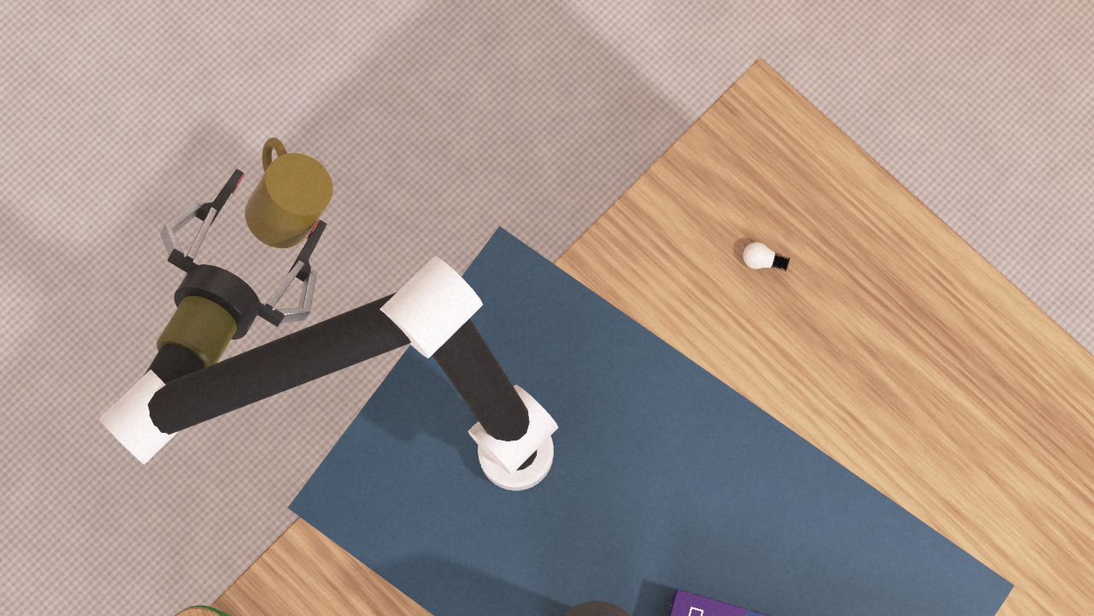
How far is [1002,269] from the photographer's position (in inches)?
108.35

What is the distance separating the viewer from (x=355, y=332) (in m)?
1.66

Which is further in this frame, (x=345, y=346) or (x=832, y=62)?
(x=832, y=62)

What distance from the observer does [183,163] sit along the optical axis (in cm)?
279.2

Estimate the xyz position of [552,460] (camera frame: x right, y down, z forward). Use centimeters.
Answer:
(0.6, 16.2, 203.0)

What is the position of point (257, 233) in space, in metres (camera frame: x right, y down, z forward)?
(-0.295, -0.076, 1.942)

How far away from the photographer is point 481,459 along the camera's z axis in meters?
2.00

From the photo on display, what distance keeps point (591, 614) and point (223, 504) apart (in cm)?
105.9

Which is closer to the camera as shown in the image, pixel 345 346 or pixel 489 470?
pixel 345 346

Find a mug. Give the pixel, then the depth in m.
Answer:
(287,197), 1.894 m

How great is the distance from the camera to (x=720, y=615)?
1943 millimetres

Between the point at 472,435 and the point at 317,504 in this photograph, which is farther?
the point at 317,504

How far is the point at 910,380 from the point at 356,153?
104.4cm

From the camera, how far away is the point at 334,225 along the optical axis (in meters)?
2.77

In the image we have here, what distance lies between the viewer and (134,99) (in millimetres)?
2815

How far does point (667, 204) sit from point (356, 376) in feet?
2.52

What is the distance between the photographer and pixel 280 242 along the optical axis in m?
1.94

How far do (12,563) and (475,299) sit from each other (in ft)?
4.21
